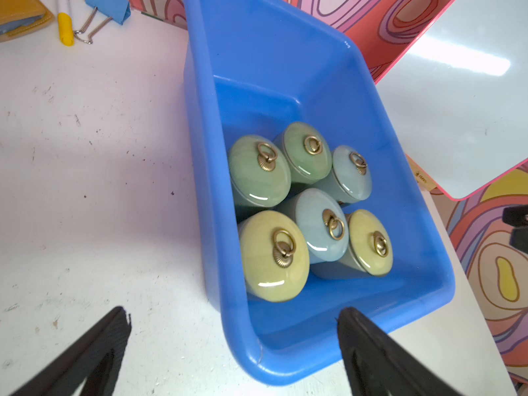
**Question:** To swap the green canister at (x=258, y=167) and the pen at (x=65, y=22), which way should someone at the camera slide the pen at (x=65, y=22), left or right?
**Answer:** Right.

**Question:** Placing cropped thumbnails of the pen at (x=65, y=22) and the green canister at (x=258, y=167) side by side in their original left-to-right order, which would be at the left end, the pen at (x=65, y=22) or the green canister at (x=258, y=167)?
**Answer:** The pen.

